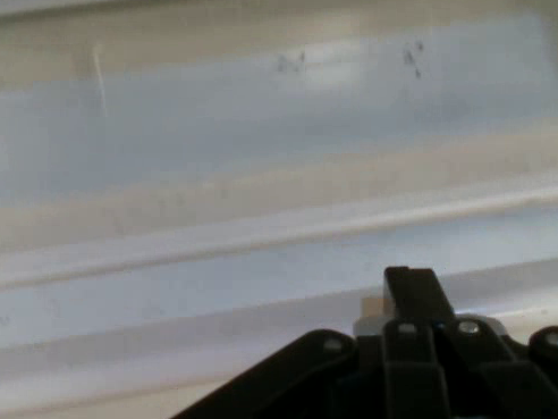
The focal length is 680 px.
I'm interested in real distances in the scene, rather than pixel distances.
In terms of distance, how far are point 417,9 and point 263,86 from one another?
0.103m

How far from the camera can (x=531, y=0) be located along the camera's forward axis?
1.308 ft

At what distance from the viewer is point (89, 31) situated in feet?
1.338

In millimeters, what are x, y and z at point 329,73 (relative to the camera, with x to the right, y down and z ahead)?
(29, -78, 390)

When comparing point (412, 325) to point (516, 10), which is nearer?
point (412, 325)

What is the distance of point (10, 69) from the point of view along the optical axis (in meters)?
0.401

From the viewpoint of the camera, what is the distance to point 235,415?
112 millimetres

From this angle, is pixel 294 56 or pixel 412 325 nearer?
pixel 412 325

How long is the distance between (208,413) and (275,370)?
0.017m

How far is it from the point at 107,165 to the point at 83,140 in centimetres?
2.2

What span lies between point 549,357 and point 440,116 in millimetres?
264

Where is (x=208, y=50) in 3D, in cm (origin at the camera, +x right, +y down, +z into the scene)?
(-4.1, -9.3, 40.0)

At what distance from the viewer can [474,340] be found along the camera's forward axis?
0.436 feet

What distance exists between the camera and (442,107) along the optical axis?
1.244ft

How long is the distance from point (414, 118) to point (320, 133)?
0.173ft

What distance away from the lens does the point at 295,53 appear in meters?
0.396

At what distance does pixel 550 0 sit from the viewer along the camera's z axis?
1.306 ft

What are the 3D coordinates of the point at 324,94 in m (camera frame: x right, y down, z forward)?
(0.026, -0.065, 0.386)

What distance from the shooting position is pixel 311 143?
0.374 metres
